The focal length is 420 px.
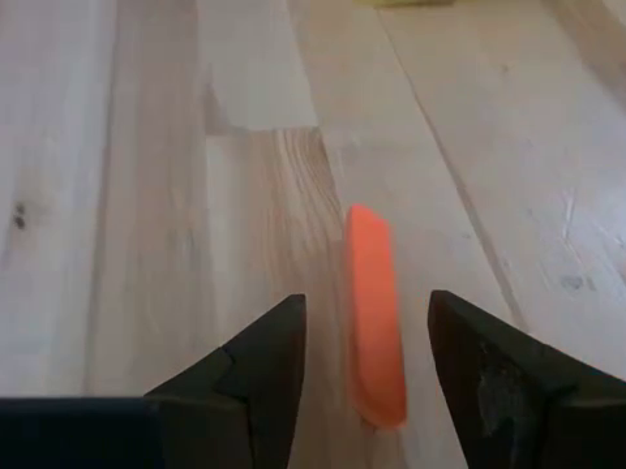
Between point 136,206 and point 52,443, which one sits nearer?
point 52,443

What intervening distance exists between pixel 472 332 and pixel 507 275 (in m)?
0.064

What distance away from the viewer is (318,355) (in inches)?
4.68

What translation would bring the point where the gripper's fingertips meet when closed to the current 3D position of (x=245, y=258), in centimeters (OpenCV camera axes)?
(-3.7, -1.3, 2.6)

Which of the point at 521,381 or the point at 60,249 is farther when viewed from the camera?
the point at 60,249

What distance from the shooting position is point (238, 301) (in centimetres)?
12.7

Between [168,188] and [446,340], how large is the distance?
4.13 inches

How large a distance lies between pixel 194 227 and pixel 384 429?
84mm

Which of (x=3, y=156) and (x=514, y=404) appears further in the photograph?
(x=3, y=156)

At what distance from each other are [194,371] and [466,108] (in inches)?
6.23

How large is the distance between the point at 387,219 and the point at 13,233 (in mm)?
120

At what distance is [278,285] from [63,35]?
15.6 centimetres

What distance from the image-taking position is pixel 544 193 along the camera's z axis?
154mm

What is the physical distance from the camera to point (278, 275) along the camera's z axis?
13.2 cm

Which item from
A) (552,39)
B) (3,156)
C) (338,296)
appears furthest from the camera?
(552,39)

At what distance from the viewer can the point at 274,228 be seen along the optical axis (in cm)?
14.1

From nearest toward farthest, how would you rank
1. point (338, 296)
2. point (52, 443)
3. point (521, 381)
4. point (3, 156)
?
point (52, 443)
point (521, 381)
point (338, 296)
point (3, 156)

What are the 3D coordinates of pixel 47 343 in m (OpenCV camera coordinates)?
(-0.073, 0.030, 0.118)

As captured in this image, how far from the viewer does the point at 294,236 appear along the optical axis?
0.140 m

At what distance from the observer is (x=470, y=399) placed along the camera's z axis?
81 millimetres

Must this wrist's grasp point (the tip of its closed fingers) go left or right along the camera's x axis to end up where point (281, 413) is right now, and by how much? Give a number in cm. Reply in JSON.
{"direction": "left", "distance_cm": 2.1}

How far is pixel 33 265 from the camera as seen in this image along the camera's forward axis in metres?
0.131

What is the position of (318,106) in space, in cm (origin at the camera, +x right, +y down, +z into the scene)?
(0.3, -5.3, 17.4)

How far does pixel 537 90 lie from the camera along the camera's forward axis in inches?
7.34

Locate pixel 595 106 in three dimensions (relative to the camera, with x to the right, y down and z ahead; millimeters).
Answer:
(127, -58, 182)

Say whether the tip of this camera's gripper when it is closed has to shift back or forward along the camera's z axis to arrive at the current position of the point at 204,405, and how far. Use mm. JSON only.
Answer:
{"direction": "back", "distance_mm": 67}

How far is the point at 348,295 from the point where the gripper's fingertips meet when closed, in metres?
0.021
